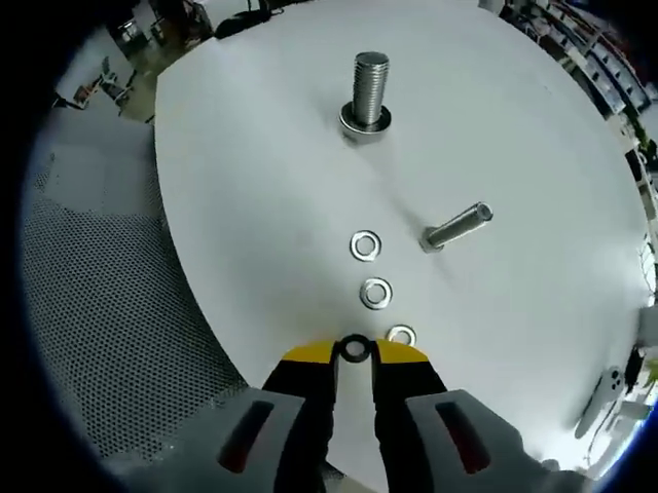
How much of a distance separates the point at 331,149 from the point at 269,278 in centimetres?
10.1

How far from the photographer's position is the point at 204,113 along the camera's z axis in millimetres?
158

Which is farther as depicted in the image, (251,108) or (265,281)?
(251,108)

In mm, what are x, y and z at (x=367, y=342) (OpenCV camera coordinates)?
(14, 59, 124)

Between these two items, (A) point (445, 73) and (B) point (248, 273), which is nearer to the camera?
(B) point (248, 273)

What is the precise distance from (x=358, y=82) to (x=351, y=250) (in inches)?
4.09

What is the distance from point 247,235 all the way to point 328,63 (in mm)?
199

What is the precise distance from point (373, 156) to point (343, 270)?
84 mm

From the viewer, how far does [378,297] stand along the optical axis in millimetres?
130

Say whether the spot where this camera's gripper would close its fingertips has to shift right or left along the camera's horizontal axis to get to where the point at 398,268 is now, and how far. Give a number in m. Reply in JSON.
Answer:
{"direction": "right", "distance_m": 0.022}

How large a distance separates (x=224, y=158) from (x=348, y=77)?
0.139 metres

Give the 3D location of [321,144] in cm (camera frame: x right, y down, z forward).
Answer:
(-1.8, -7.6, 14.9)

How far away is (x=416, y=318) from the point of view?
0.419 feet

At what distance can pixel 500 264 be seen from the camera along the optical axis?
13.5cm

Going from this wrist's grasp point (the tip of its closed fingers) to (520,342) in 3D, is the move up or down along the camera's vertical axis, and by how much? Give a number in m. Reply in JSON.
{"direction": "down", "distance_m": 0.024}

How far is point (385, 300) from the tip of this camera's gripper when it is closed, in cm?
2.6

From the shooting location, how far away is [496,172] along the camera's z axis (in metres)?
0.149

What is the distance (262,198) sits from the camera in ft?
0.462

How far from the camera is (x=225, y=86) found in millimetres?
166

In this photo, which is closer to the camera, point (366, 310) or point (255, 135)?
point (366, 310)

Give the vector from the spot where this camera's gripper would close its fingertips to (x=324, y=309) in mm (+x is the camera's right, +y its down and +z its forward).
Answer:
(-24, -17, 1)

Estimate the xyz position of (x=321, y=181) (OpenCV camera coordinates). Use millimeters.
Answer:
(-16, -45, 143)

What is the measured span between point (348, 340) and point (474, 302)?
9.1 cm

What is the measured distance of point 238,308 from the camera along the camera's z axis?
0.127m

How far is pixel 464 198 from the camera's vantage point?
14.3 centimetres
